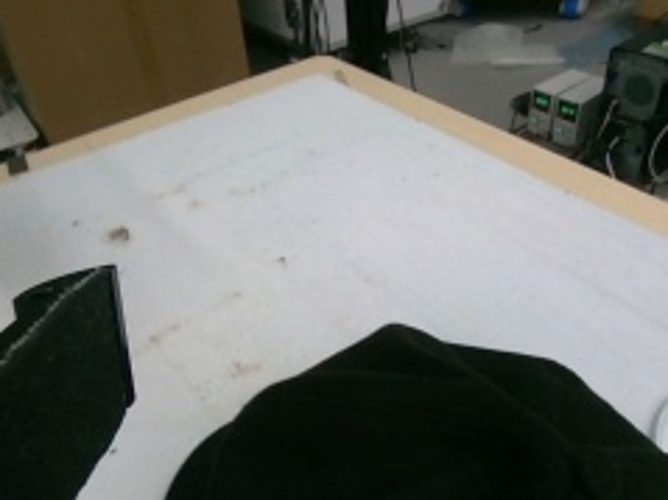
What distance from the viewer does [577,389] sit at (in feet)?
0.945

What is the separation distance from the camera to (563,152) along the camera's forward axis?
1890mm

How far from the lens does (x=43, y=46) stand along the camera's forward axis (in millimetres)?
1856

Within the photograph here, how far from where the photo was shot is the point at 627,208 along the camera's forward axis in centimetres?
51.4

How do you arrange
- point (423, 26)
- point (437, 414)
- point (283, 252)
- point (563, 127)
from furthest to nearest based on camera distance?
point (423, 26)
point (563, 127)
point (283, 252)
point (437, 414)

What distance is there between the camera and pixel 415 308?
435mm

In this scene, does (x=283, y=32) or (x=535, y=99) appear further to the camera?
(x=283, y=32)

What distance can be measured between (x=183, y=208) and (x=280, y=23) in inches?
80.83

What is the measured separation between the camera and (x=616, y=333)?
39.9cm

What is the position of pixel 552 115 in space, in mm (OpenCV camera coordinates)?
(681, -418, 1883)

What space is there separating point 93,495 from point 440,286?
26.6cm

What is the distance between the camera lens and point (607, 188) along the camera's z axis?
21.27 inches

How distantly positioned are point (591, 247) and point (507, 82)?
6.640 feet

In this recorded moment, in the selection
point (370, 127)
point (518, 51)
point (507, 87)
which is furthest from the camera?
point (518, 51)

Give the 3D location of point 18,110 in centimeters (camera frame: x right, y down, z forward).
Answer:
(-111.0, -49.2, 216.8)

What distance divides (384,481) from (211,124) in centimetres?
56.1

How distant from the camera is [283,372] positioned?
1.305ft

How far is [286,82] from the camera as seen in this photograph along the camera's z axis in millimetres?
834

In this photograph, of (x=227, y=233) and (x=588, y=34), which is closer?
(x=227, y=233)

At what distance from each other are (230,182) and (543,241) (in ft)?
0.978

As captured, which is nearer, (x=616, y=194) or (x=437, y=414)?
(x=437, y=414)

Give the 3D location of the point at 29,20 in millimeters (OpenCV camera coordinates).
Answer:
(-891, -672, 1806)

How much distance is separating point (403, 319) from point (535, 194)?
19.8 cm
